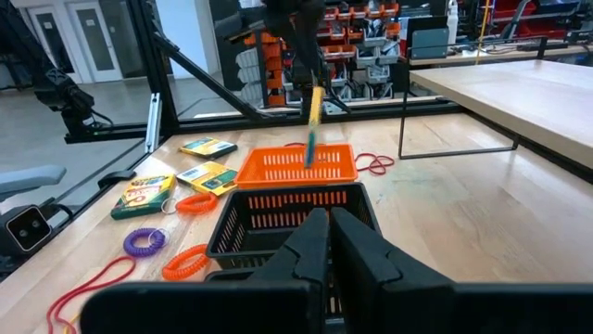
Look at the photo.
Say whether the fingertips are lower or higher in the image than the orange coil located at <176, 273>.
Higher.
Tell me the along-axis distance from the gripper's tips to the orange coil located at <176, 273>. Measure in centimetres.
~15.6 cm.
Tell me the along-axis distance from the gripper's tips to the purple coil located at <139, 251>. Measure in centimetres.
~19.7 cm.
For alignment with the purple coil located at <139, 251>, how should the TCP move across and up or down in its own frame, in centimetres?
Left by 19.4 cm and down by 15.6 cm.
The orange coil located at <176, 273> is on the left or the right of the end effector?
Left.
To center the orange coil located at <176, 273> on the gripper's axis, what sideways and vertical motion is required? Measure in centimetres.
Left by 13.5 cm and down by 15.2 cm.
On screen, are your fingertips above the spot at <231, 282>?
Yes.
